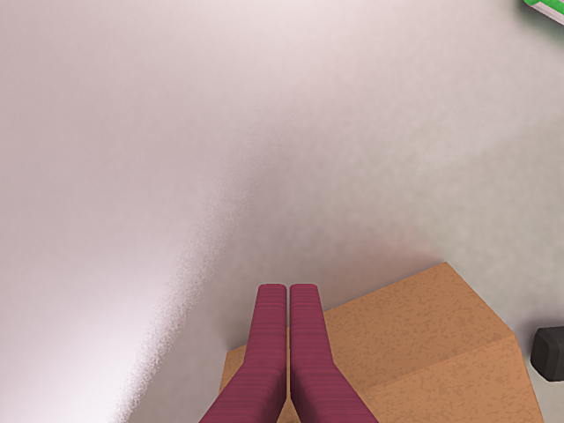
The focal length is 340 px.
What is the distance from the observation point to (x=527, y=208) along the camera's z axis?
0.160m

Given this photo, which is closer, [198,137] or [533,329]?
[198,137]

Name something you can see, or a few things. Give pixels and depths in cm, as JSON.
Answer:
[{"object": "box", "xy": [424, 355], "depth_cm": 12.8}]

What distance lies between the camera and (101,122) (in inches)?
5.79

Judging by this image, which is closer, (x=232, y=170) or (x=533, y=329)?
(x=232, y=170)

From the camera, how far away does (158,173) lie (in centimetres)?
15.5

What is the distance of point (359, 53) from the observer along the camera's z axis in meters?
0.138

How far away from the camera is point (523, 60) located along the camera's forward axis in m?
0.139

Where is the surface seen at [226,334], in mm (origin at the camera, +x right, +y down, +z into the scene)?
(-30, 66, 185)

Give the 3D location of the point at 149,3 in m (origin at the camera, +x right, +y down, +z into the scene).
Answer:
(-0.051, -0.080, 0.132)

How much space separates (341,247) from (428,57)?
0.294 ft

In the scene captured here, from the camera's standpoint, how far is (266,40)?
136 mm

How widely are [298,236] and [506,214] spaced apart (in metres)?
0.098

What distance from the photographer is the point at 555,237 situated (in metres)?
0.165

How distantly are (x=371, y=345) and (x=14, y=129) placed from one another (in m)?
0.178

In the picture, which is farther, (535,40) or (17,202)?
(17,202)

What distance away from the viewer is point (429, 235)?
0.165 meters

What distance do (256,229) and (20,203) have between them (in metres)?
0.110
